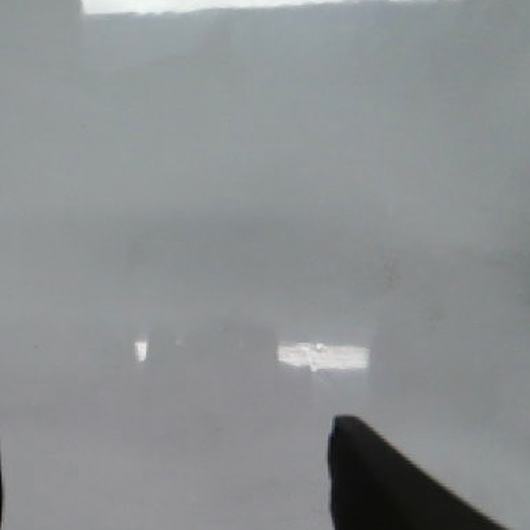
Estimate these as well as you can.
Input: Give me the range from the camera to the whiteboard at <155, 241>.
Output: 12.2 inches.
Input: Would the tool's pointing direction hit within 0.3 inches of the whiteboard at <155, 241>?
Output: Nope.
